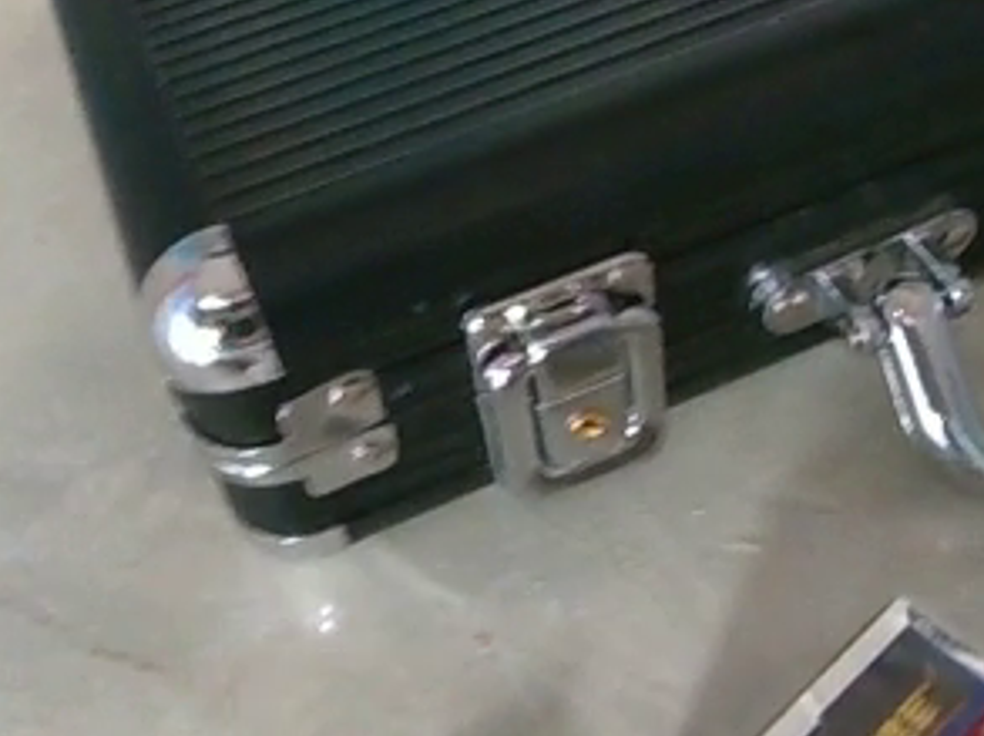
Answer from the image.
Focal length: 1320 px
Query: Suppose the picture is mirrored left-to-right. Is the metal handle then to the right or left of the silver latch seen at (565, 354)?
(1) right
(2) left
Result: 2
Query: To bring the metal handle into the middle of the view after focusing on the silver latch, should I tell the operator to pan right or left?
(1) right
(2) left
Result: 1
